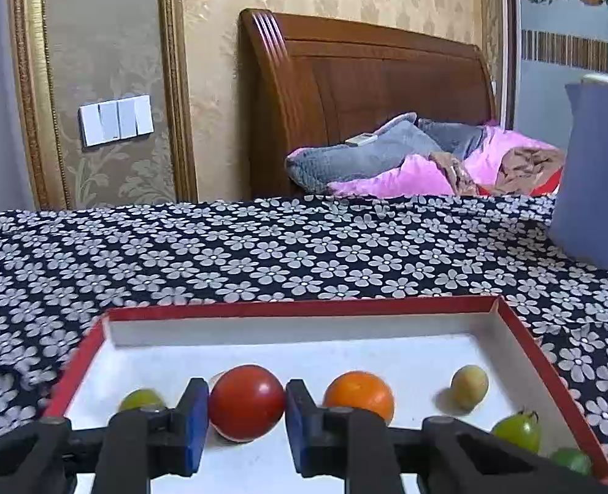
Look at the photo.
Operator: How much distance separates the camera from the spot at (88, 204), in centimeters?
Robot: The range from the camera to the spot at (88, 204) is 92.2 cm.
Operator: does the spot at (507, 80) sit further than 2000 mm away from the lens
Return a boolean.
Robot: true
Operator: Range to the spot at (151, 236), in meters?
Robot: Looking through the camera, the spot at (151, 236) is about 0.531 m away.
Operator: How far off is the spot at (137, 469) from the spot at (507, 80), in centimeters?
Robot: The spot at (137, 469) lies at a distance from the spot at (507, 80) of about 340.4 cm.
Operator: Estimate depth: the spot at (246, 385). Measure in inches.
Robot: From where the picture was taken, the spot at (246, 385) is about 5.0 in away.
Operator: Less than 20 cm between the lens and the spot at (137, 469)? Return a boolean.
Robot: true
